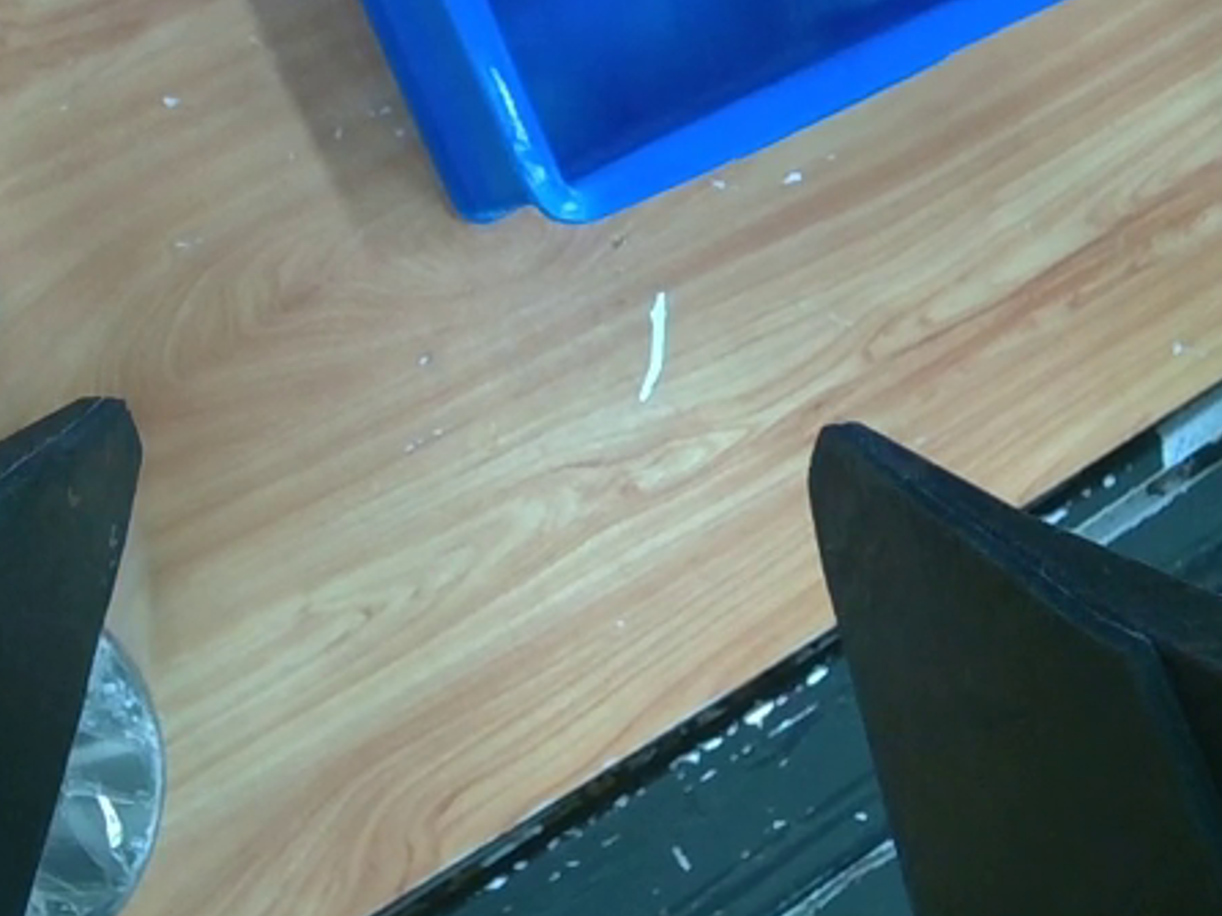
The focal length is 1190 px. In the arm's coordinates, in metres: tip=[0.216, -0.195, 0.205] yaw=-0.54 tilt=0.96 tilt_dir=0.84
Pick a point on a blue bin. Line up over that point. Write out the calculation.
Blue bin: at (632, 12)
Spot straight below the gripper: (298, 385)
Offset right in the image ≈ 0.098 m
Offset up in the image ≈ 0.114 m
Image right, in the arm's axes = (cos(yaw), sin(yaw)) = (cos(-0.54), sin(-0.54)) = (0.858, -0.514)
Image up, in the arm's axes = (-sin(yaw), cos(yaw)) = (0.514, 0.858)
Move = offset right × image right + offset up × image up = 0.098 × (0.858, -0.514) + 0.114 × (0.514, 0.858) = (0.143, 0.047) m
Target = tip + move = (0.216, -0.195) + (0.143, 0.047) = (0.359, -0.148) m
Length of the move = √(0.143² + 0.047²) = 0.151 m
Lined up already (within 0.02 m)? 0.151 ≥ 0.02, so no
